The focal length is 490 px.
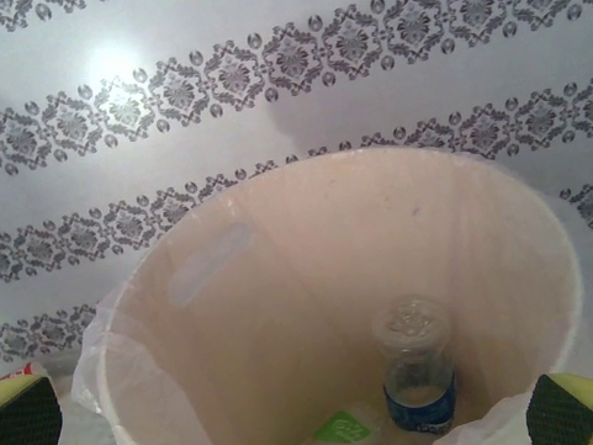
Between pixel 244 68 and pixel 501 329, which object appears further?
pixel 244 68

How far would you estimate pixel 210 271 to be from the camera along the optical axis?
377 mm

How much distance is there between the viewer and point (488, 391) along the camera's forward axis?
0.398 metres

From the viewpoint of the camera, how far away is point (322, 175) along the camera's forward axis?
38.3cm

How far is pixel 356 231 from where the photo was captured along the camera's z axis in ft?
1.330

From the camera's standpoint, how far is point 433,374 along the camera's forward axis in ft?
1.321

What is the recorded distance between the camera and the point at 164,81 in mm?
478

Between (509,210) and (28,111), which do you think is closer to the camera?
(509,210)

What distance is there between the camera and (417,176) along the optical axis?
0.357 meters

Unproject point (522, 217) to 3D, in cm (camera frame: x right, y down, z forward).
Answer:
(13.2, -0.3, 28.3)

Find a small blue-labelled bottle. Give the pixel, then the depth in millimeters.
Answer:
[417,374], 402 millimeters

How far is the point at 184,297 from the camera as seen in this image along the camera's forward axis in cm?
35.9

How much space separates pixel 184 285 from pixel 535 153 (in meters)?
0.412

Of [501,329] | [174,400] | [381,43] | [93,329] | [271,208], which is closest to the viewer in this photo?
[174,400]

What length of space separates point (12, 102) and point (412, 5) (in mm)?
404

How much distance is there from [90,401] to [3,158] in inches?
14.74

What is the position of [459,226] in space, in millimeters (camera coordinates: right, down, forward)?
(118, 3, 352)

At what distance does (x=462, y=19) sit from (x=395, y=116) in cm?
11.1
